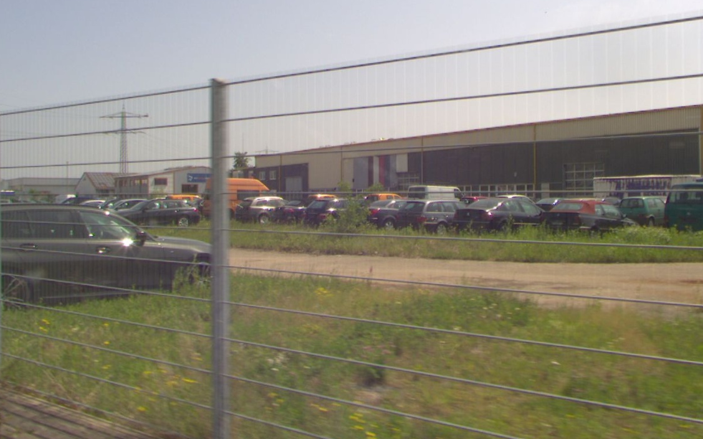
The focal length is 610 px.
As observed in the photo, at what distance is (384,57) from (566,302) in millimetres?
8427

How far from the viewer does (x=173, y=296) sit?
8.30 m

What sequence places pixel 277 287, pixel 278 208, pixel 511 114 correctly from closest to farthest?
pixel 511 114, pixel 277 287, pixel 278 208

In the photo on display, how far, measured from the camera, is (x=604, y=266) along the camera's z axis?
15.0m

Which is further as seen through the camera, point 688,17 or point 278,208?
point 278,208

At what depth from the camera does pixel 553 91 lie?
2.48m

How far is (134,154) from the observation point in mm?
3883

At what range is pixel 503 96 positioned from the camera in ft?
8.43

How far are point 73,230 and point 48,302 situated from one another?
4.45 m

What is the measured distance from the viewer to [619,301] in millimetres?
10323

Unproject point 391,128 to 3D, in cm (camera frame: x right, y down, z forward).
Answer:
(18, -40, 280)

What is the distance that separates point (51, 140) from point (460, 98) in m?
3.14

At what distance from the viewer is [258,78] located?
10.8ft

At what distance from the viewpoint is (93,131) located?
161 inches

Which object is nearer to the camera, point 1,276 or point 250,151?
point 250,151

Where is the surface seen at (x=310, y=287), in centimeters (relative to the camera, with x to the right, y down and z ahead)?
(-66, 105, 992)

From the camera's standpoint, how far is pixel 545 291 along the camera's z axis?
1132cm

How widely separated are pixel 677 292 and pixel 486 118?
1026cm

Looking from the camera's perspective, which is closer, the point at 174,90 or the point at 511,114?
the point at 511,114

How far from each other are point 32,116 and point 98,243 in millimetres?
1153

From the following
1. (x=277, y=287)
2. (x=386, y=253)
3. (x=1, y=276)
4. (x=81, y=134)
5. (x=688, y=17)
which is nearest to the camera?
(x=688, y=17)

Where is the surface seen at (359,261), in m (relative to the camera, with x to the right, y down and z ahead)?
(0.21, 1.08, 16.29)

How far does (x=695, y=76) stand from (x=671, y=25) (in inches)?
8.3
